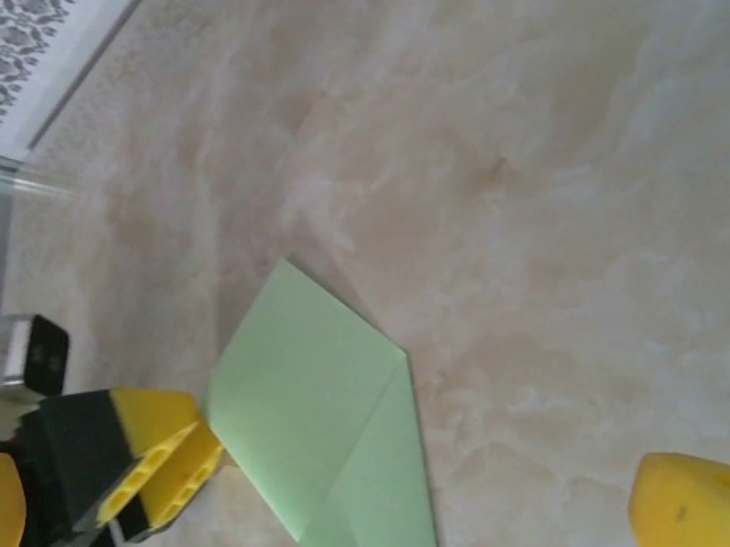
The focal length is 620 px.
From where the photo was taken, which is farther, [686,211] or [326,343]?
[326,343]

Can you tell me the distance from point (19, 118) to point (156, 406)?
670 mm

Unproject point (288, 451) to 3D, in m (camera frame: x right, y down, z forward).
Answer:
(-0.038, 0.088, 0.307)

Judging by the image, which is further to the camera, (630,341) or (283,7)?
(283,7)

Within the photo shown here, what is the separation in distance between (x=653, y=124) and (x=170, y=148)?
0.361 m

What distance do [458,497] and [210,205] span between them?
0.836 feet

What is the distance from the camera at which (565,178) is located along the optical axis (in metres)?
0.222

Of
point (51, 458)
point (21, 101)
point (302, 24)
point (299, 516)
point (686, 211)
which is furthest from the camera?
point (21, 101)

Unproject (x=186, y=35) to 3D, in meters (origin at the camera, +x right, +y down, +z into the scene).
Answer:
(-0.143, -0.191, 0.480)

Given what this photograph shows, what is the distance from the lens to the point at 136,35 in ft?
1.862

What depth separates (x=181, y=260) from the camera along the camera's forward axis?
0.423m

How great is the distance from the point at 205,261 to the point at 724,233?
29.9 cm

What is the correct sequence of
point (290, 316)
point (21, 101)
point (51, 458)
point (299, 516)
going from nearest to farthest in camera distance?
point (51, 458) → point (299, 516) → point (290, 316) → point (21, 101)

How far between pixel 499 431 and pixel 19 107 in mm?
768

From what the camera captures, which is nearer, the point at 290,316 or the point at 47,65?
the point at 290,316

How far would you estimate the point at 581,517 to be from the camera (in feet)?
0.658

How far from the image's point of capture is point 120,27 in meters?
0.625

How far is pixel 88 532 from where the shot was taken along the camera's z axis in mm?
258

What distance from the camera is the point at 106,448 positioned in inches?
10.24

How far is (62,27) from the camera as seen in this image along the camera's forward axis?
2.101 feet

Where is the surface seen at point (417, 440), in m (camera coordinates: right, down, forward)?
(0.021, 0.067, 0.251)

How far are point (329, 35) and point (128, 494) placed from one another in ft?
0.836

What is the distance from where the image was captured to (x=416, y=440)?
252mm
